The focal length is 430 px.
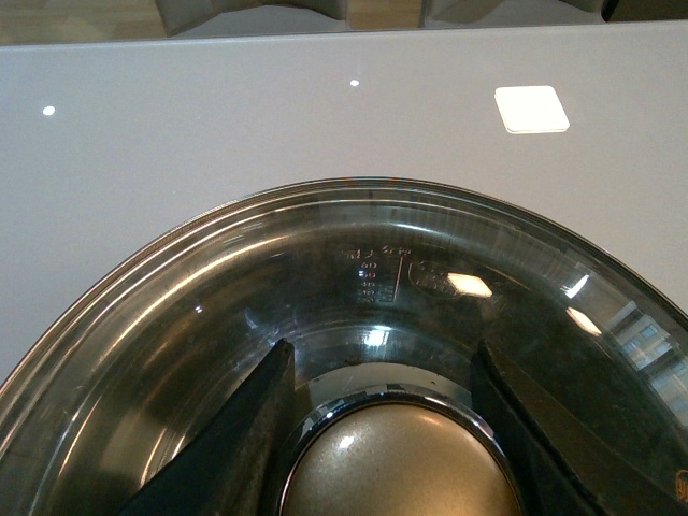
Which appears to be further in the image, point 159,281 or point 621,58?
point 621,58

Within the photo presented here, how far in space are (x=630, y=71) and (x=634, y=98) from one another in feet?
0.143

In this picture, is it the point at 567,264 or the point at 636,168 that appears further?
the point at 636,168

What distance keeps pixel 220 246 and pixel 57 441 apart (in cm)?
8.3

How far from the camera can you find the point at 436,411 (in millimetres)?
78

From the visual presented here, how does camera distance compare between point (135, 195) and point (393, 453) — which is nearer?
point (393, 453)

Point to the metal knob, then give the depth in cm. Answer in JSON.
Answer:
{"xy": [391, 469], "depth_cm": 7.5}

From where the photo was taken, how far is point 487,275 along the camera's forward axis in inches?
7.18

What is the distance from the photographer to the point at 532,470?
71 mm

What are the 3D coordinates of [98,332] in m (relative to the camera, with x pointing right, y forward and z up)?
(-0.085, 0.147, -0.024)

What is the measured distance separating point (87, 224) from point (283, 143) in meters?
0.182

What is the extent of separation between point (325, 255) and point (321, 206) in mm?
20

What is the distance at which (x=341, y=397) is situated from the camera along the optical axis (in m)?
0.081

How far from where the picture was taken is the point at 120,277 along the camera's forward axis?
15.2 cm

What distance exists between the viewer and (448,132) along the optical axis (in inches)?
15.93

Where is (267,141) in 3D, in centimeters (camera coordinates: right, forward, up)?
(-7.1, 40.3, 11.6)

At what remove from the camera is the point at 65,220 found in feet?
1.180

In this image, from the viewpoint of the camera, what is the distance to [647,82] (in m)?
0.439
